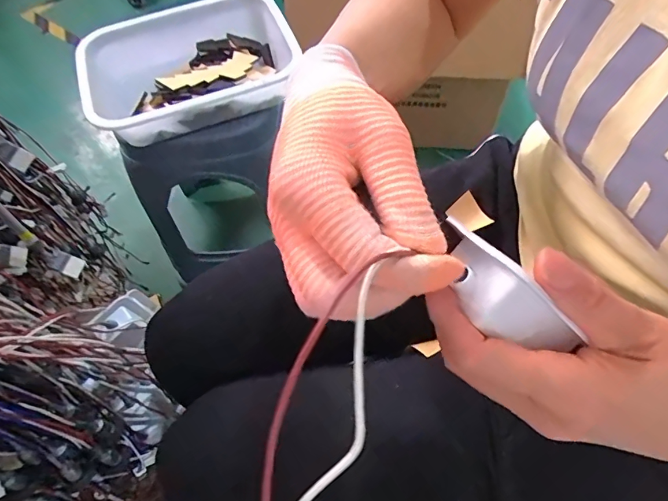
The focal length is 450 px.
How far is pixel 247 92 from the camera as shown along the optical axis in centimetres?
65.5

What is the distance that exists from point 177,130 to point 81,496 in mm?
489

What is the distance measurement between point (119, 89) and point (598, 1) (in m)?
0.741

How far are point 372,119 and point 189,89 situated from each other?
0.562 metres

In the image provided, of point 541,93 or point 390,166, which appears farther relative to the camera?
point 541,93

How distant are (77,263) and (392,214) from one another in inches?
19.01

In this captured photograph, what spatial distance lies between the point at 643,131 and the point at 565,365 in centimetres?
10.8

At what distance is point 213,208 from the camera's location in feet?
3.895

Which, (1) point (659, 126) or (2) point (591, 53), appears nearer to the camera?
(1) point (659, 126)

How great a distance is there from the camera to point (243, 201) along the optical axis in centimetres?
121.3

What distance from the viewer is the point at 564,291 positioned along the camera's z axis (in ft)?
0.545

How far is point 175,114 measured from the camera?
637 mm

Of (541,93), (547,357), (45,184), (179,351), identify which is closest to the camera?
(547,357)

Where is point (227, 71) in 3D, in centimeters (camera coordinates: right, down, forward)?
(-17.0, -28.8, 71.9)

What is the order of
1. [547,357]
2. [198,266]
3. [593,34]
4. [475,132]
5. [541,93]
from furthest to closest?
[475,132]
[198,266]
[541,93]
[593,34]
[547,357]

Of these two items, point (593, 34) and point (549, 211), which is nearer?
point (593, 34)

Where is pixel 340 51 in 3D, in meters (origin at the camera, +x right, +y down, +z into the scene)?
(0.004, -0.105, 0.235)

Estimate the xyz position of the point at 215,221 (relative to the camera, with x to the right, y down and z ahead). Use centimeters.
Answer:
(-31.0, -7.8, 118.7)

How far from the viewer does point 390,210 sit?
185 mm

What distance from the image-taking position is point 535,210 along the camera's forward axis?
0.369m

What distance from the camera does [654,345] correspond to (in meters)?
0.173

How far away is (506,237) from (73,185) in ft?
2.163

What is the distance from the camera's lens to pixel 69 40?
1.529 meters
